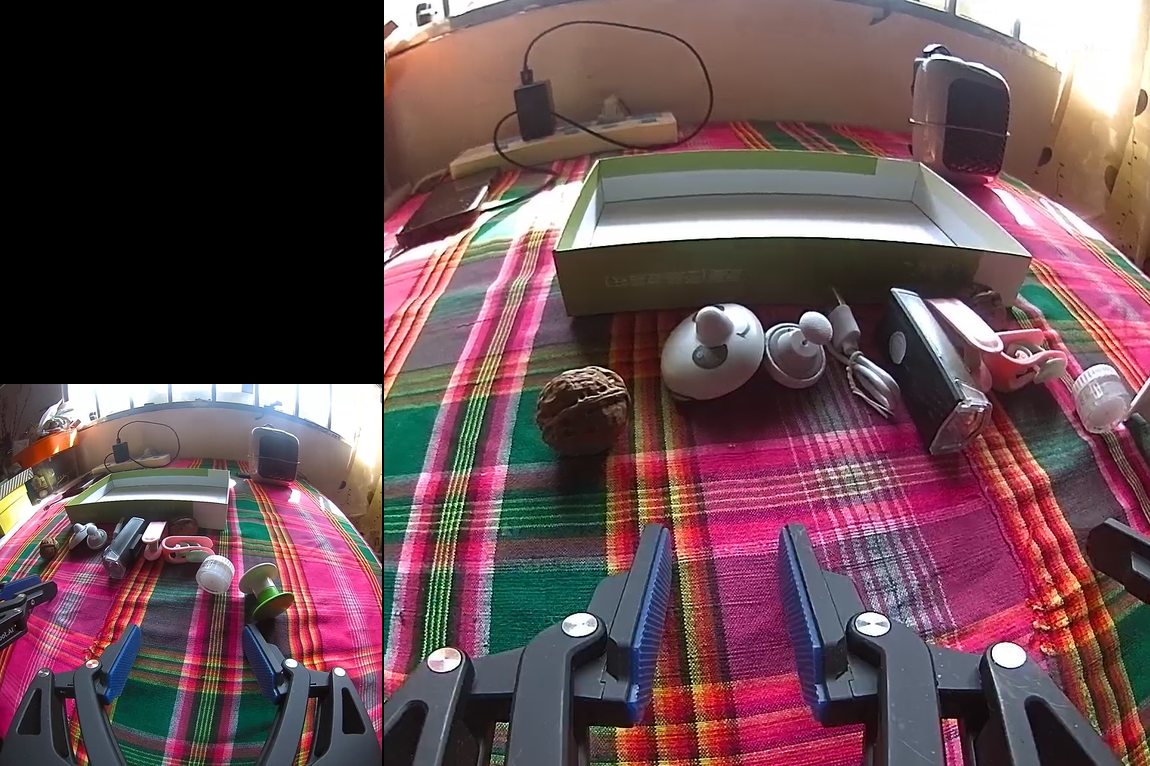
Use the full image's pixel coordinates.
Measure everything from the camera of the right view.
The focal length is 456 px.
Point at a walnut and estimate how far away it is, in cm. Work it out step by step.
Position in the image: (584, 410)
Edges: (582, 367), (582, 457)
Size in pixels = 457 − 367 = 90 px
Physical size ≈ 2.9 cm
Depth = focal length × physical size ÷ size in pixels = 456 × 2.9 ÷ 90 = 14.7 cm
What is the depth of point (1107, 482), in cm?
13.9
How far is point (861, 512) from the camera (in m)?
0.135
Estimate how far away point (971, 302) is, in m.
0.182
